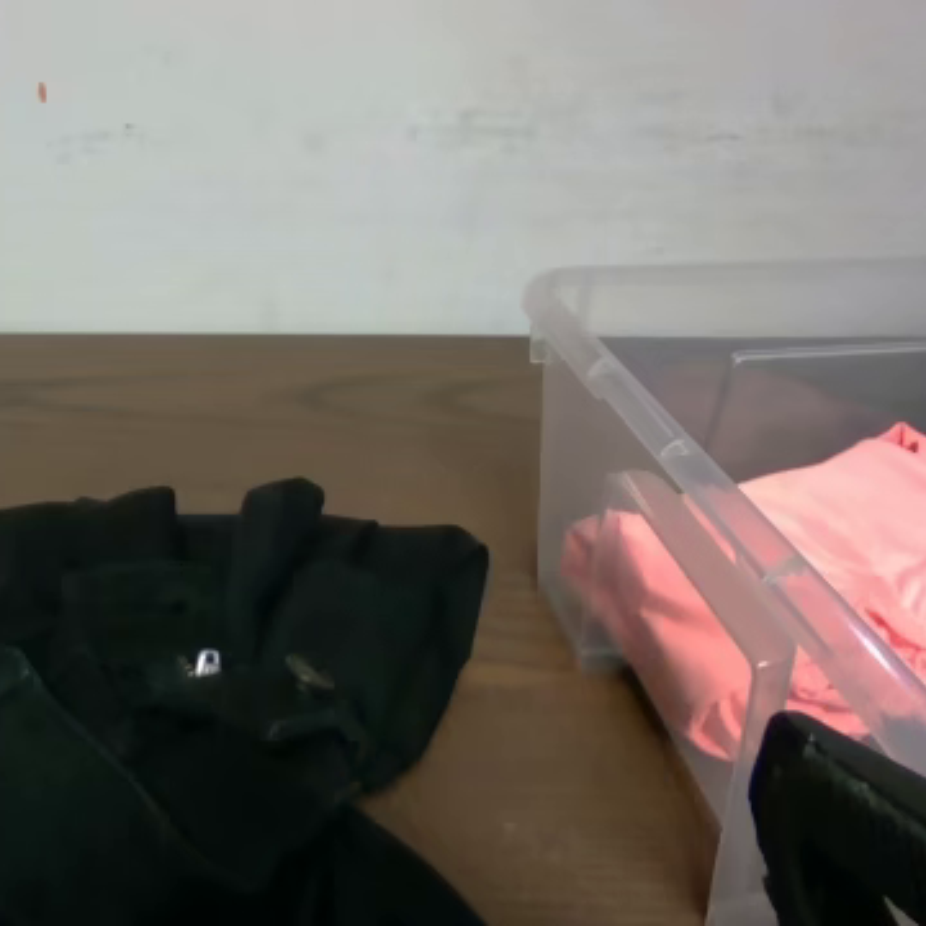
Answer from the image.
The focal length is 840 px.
- How far does the hand need to go straight ahead to be even with the black jacket at pixel <207, 672>?
a: 122 millimetres
b: 201 millimetres
- a
- quick check: the black jacket at pixel <207, 672> left or right of the tool tip
a: right
b: left
- b
